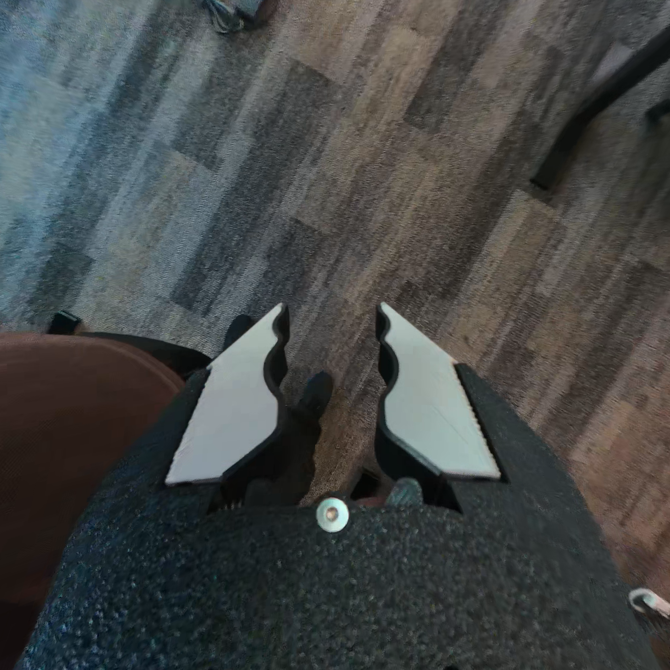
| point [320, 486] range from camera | 112 centimetres |
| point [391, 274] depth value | 108 centimetres |
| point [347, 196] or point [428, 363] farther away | point [347, 196] |
